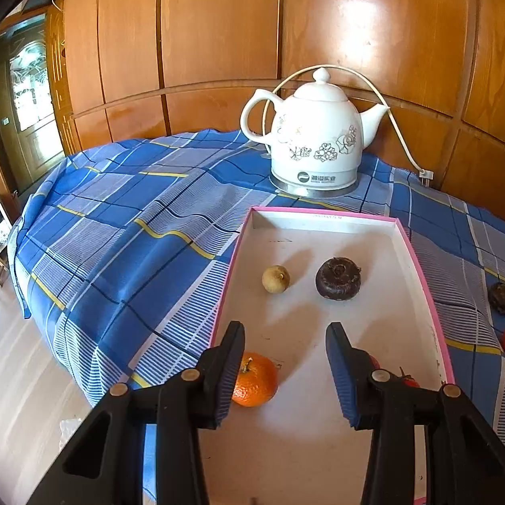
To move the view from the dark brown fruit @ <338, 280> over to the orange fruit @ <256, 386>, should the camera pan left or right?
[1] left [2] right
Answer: 1
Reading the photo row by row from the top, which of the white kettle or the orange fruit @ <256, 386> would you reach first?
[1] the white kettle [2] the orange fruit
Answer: 1
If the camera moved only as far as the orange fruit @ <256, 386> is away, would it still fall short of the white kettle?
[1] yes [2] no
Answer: 1
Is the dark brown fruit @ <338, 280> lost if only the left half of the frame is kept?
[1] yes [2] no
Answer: 1
